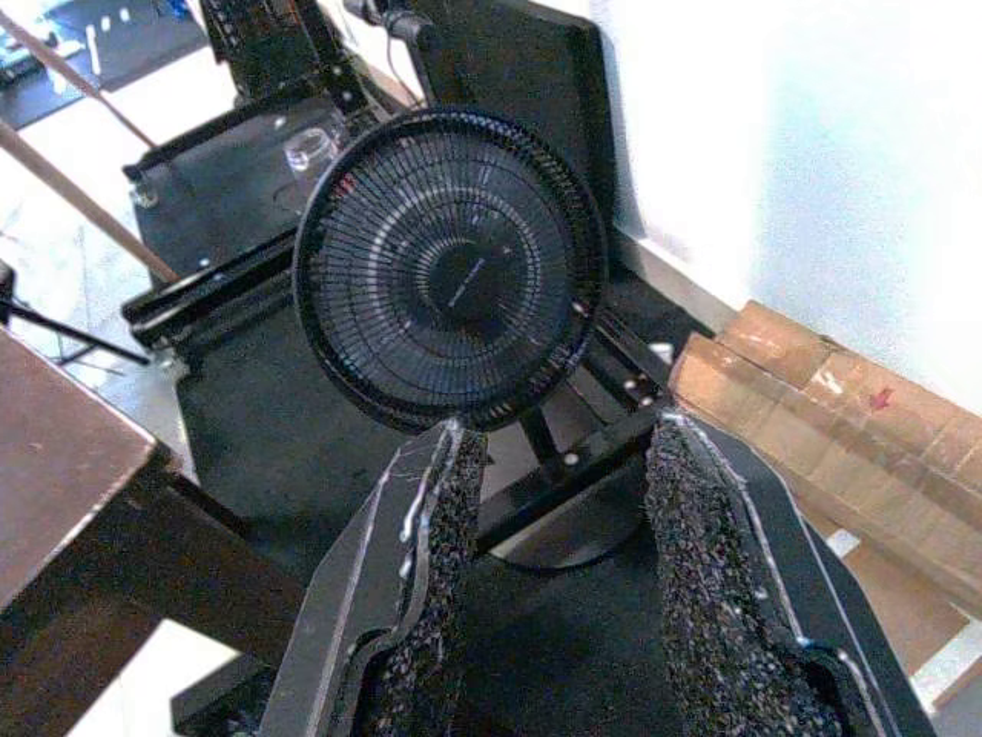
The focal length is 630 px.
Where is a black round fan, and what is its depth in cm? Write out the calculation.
Position in the image: (451, 257)
Edges: (340, 156), (556, 385)
Span in the image = √((556 − 340)² + (385 − 156)²) = 315 px
Real span ≈ 33.2 cm
Distance from the camera = focal length × real span / span in the image = 630 × 33.2 / 315 = 66.4 cm
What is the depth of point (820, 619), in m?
0.065
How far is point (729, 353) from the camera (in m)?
0.762
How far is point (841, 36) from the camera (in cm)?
59.2
